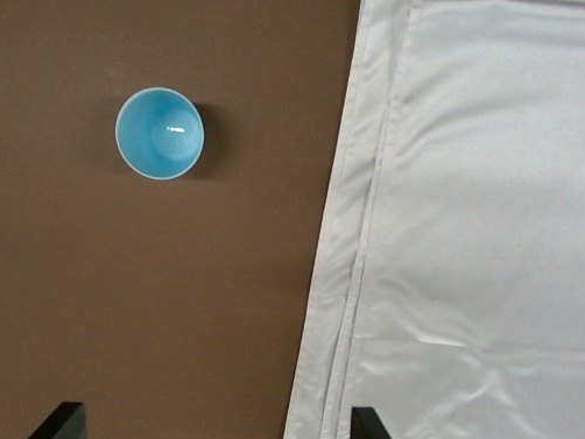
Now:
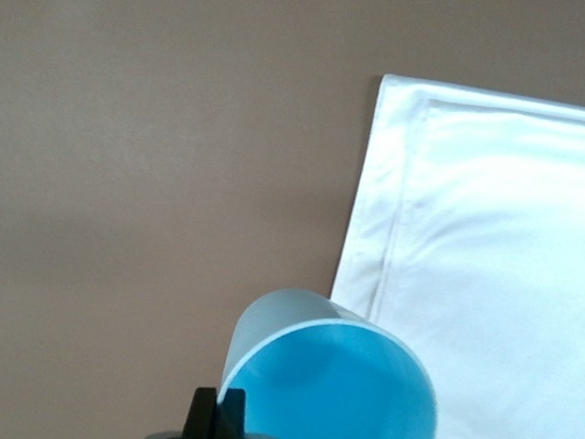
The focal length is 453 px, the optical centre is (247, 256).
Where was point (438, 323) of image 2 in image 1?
[431, 217]
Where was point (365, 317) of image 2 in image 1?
[360, 215]
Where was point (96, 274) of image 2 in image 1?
[101, 190]
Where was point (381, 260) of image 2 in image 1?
[373, 158]
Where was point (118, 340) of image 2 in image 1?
[127, 253]
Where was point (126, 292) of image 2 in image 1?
[131, 206]
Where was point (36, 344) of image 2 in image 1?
[52, 262]
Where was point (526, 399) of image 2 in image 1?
[517, 287]
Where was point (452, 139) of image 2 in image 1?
[436, 31]
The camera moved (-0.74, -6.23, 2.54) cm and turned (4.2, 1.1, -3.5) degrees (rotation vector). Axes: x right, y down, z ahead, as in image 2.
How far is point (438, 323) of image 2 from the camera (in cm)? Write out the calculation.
In image 1: (431, 217)
Lens distortion: small
Without the rotation = (431, 217) rotated by (-4.2, -1.1, 3.5) degrees = (421, 261)
Disparity in y = 261 − 323 = -62 px
Pixels from centre = 261 − 256 = 5 px
Depth = (focal length × move down − pixels from centre × move ahead) ÷ disparity = (453 × (-6.23) − 5 × 2.54) ÷ (-62) = (-2822.19 − 12.7) ÷ (-62) = -2834.89 ÷ (-62) = 45.7 cm
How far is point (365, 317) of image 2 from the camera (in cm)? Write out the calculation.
In image 1: (360, 215)
Lens distortion: small
Without the rotation = (360, 215) rotated by (-4.2, -1.1, 3.5) degrees = (352, 255)
Disparity in y = 255 − 317 = -62 px
Pixels from centre = 255 − 256 = -1 px
Depth = (focal length × move down − pixels from centre × move ahead) ÷ disparity = (453 × (-6.23) − (-1) × 2.54) ÷ (-62) = (-2822.19 − (-2.54)) ÷ (-62) = -2819.65 ÷ (-62) = 45.5 cm
